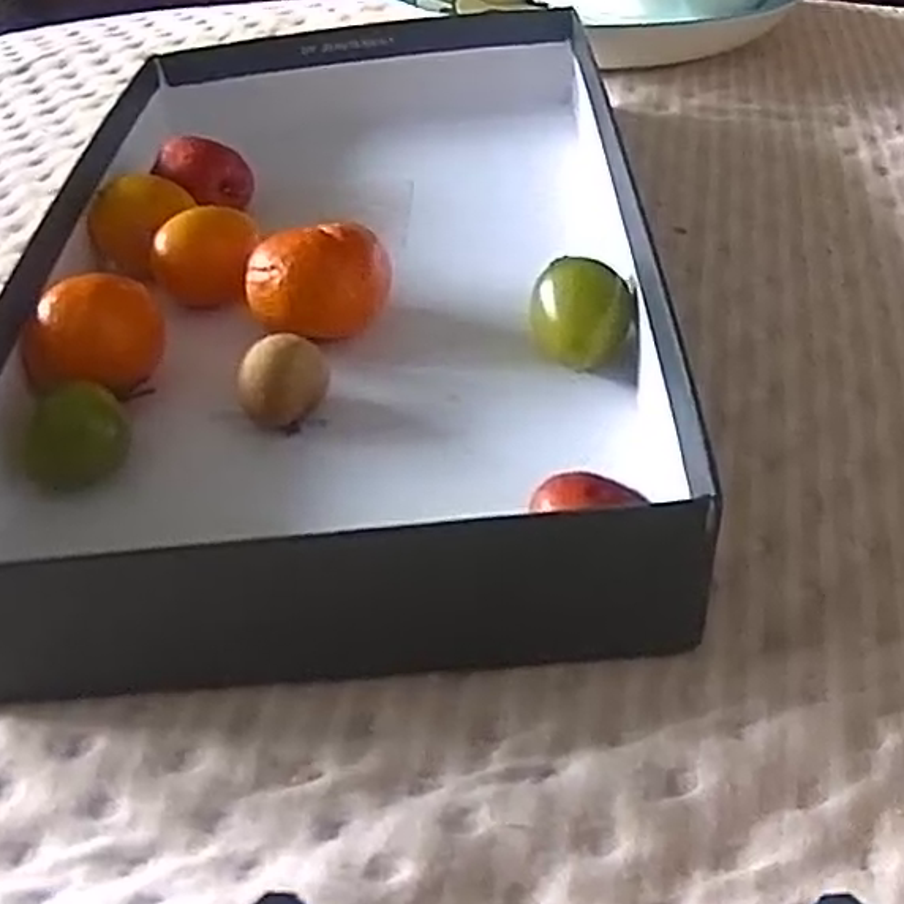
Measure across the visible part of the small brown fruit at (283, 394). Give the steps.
Actual size ≈ 2.5 cm
Endpoints: (283, 332), (283, 430)
Apparent size = 430 − 332 = 98 px
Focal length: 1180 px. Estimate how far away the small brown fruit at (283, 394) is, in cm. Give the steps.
Depth = focal length × actual size / apparent size = 1180 × 2.5 / 98 = 30.1 cm
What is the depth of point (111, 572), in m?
0.216
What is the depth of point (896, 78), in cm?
48.2
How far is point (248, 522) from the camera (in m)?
0.278
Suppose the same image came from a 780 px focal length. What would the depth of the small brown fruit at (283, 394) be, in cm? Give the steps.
Depth = focal length × actual size / apparent size = 780 × 2.5 / 98 = 19.9 cm
